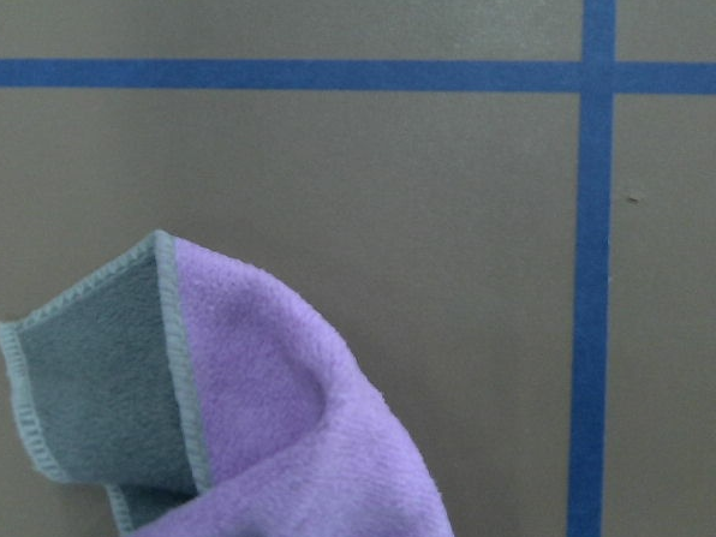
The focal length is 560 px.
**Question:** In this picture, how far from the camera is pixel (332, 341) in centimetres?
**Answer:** 14.8

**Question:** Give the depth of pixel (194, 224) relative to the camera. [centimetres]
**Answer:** 18.2

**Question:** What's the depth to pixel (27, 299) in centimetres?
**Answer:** 18.5

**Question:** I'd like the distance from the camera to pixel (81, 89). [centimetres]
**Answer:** 18.8

